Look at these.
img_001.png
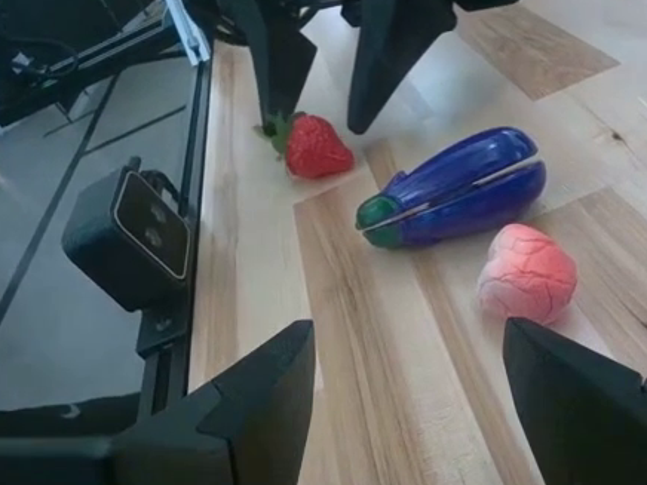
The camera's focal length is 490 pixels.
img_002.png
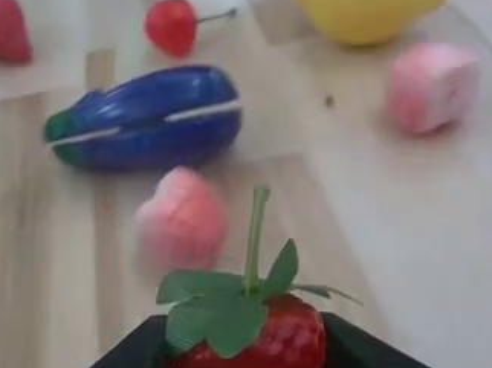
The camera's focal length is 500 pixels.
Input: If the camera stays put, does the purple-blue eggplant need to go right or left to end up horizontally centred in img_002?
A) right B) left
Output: A
